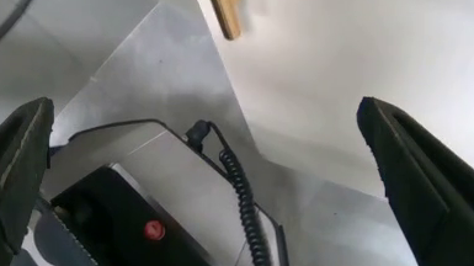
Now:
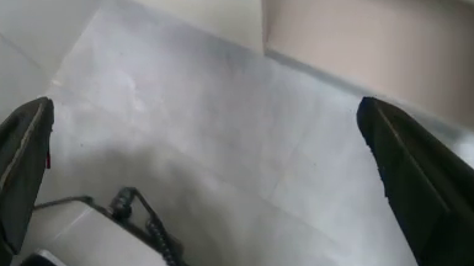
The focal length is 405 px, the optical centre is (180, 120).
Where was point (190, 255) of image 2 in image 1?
[259, 193]
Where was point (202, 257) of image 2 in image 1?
[271, 197]
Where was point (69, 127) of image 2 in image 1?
[159, 50]
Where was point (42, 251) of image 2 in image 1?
[113, 164]
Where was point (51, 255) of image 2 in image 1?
[121, 169]
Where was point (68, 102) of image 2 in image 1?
[160, 25]
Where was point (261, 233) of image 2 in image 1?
[338, 184]
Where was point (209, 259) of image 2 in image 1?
[278, 200]
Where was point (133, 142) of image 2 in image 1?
[219, 72]
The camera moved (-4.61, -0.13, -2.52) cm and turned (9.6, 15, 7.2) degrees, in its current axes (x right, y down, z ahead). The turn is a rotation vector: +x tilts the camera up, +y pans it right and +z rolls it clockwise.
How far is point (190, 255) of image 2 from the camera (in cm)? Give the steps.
Match in image 1: (259, 193)
Lens distortion: small
Corrected for the turn = (259, 193) rotated by (-9.6, -15, -7.2) degrees = (166, 260)
Shift in x = 166 − 190 = -24 px
Pixels from centre = 166 − 180 = -14 px
Depth = (focal length × move right − pixels from centre × move ahead) / shift = (405 × (-4.61) − (-14) × (-2.52)) / (-24) = (-1867.05 − 35.28) / (-24) = -1902.33 / (-24) = 79.3 cm
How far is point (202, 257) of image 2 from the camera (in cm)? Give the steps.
Match in image 1: (271, 197)
Lens distortion: small
Corrected for the turn = (271, 197) rotated by (-9.6, -15, -7.2) degrees = (179, 262)
Shift in x = 179 − 202 = -23 px
Pixels from centre = 179 − 180 = -1 px
Depth = (focal length × move right − pixels from centre × move ahead) / shift = (405 × (-4.61) − (-1) × (-2.52)) / (-23) = (-1867.05 − 2.52) / (-23) = -1869.57 / (-23) = 81.3 cm
